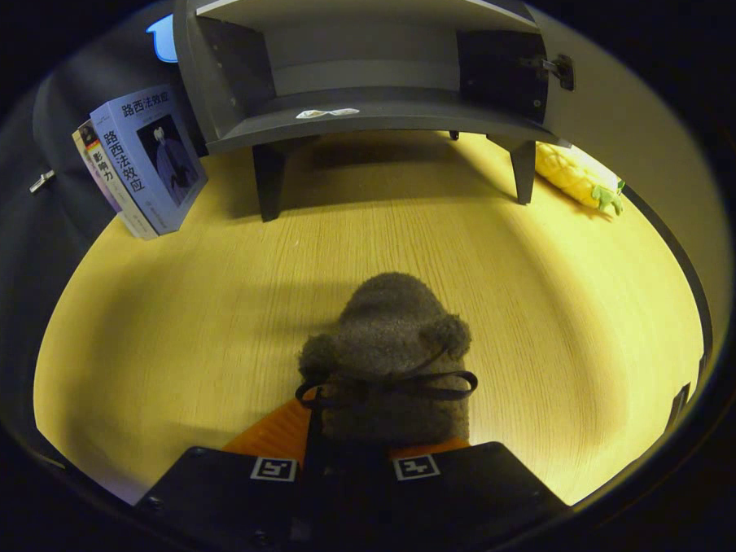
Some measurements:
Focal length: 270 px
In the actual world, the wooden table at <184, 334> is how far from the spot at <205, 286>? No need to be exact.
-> 2 in.
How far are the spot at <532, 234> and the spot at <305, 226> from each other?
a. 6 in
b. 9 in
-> b. 9 in
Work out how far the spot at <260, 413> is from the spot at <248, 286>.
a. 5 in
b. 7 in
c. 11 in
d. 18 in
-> a. 5 in
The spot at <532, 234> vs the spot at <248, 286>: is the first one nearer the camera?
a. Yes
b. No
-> b. No
